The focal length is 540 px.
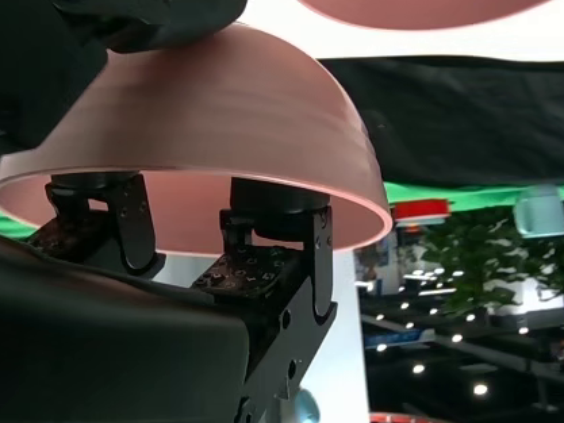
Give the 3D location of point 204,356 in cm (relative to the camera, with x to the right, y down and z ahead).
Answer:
(-1.2, 2.2, 8.3)

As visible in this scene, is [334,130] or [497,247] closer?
[334,130]

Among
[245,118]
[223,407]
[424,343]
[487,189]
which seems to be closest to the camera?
[223,407]

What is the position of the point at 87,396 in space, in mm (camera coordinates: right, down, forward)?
(-24, 23, 67)

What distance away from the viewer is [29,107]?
0.07m

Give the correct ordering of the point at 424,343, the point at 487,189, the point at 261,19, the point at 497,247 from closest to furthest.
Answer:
the point at 261,19 → the point at 487,189 → the point at 497,247 → the point at 424,343

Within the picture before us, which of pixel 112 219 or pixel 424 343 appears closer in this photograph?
pixel 112 219

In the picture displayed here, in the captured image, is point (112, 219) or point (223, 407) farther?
point (112, 219)

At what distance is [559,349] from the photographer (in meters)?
4.97

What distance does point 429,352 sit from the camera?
18.586 ft

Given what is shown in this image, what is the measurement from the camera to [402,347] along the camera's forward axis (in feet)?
18.76

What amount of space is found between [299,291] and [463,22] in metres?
0.21

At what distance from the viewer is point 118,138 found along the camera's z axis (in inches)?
4.40

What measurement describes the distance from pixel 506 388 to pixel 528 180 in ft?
16.13

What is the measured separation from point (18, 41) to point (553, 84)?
0.95 meters

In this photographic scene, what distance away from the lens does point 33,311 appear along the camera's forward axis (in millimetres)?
61

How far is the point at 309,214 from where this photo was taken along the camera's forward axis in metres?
0.13

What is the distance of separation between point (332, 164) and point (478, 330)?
5770mm

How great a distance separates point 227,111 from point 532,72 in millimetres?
885

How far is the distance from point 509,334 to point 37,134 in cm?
576.4

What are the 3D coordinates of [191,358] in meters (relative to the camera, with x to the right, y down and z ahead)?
(-0.014, 0.022, 0.080)

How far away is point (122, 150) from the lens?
0.11 m

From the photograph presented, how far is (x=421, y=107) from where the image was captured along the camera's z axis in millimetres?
973
